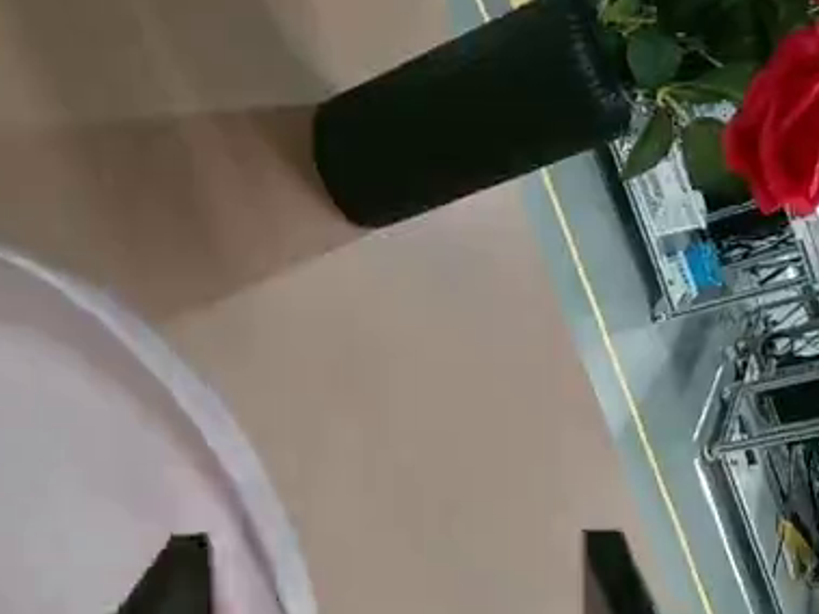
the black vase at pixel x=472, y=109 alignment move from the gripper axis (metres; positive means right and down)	(0.019, -0.103)
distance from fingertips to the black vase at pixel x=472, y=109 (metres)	0.370
